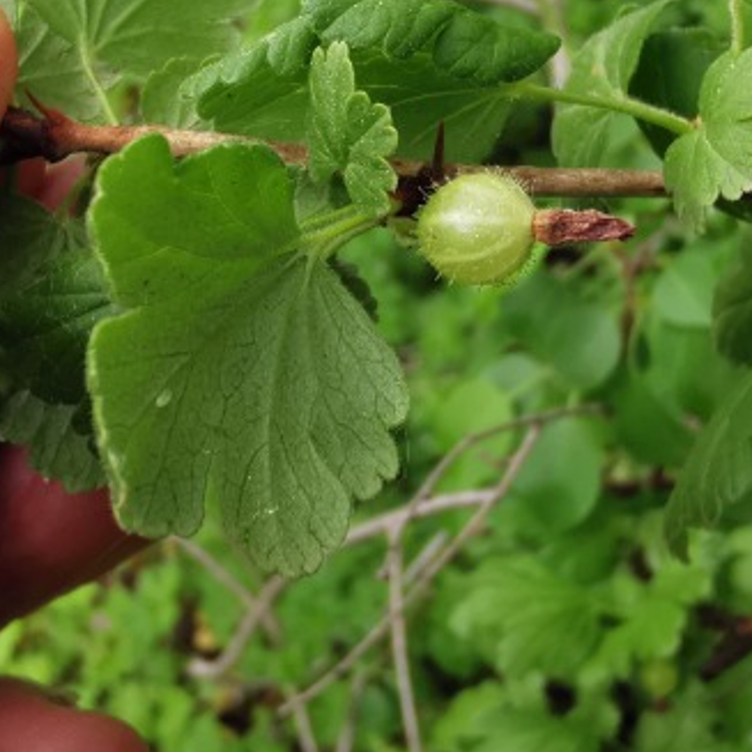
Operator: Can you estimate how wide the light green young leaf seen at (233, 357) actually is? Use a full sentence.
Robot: The light green young leaf seen at (233, 357) measures 22 mm across.
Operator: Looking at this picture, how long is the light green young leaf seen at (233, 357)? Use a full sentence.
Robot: At its longest, the light green young leaf seen at (233, 357) measures roughly 35 mm.
